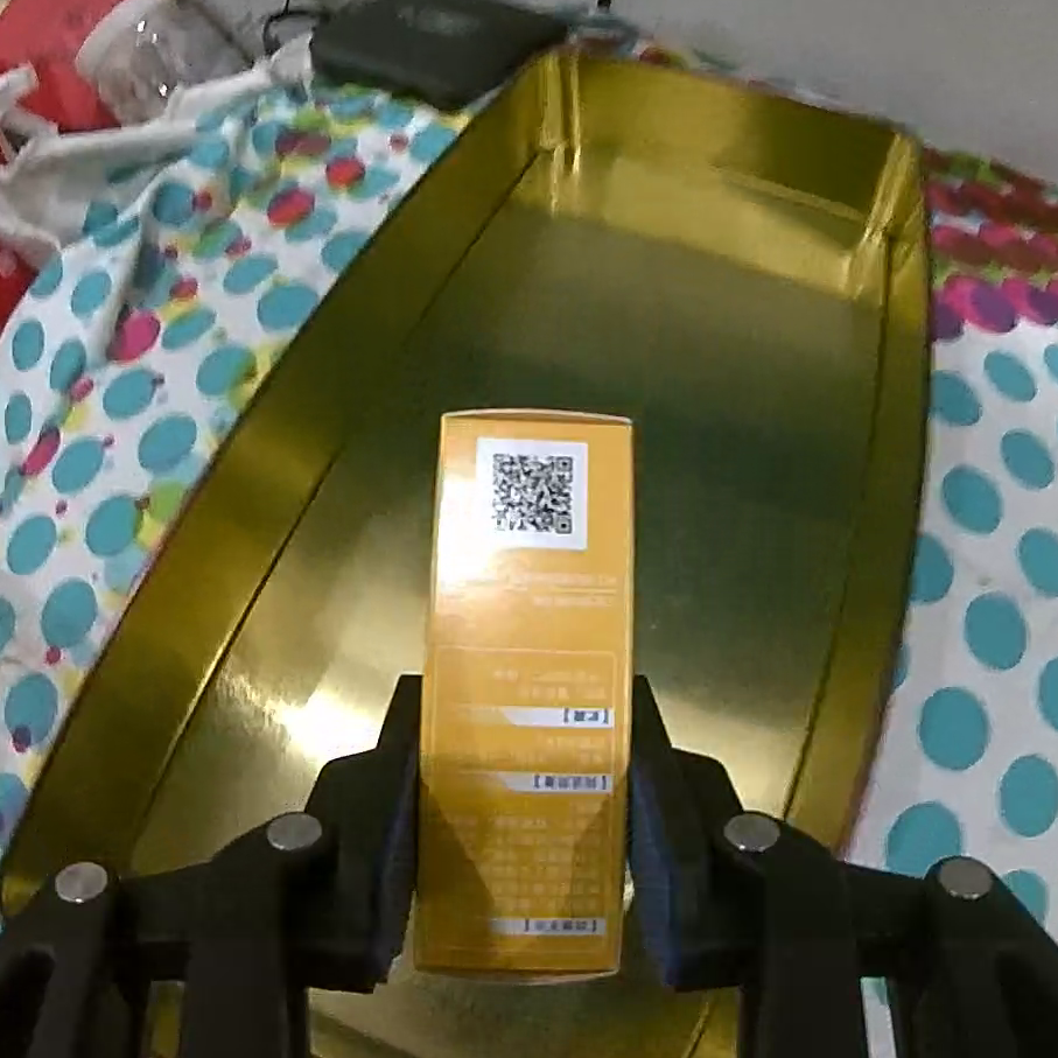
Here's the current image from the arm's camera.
In this picture, how far from the camera is the orange box, in centimeters? Answer in JSON.
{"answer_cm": 9.9}
In this picture, how far from the camera is the gold tin, in centimeters? Answer in JSON.
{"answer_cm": 21.3}
How far are the orange box at column 530, row 691 and the gold tin at column 347, row 446 from each other, in centimeters? Answer in JSON.
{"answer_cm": 13.4}
